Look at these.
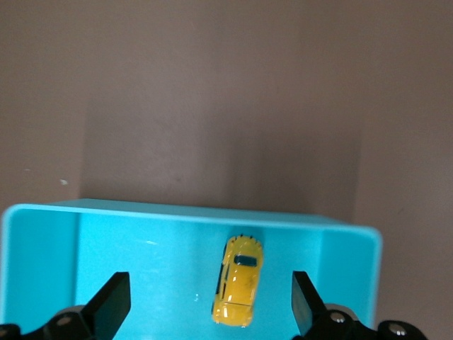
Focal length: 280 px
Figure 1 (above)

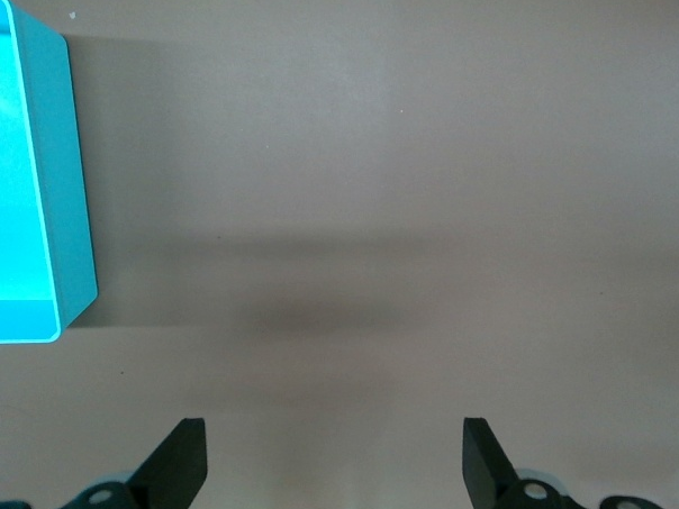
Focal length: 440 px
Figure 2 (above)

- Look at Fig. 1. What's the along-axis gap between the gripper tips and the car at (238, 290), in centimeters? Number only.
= 11.4
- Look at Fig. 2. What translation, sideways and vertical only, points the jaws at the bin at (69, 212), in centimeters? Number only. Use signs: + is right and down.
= [-30.5, -8.8]
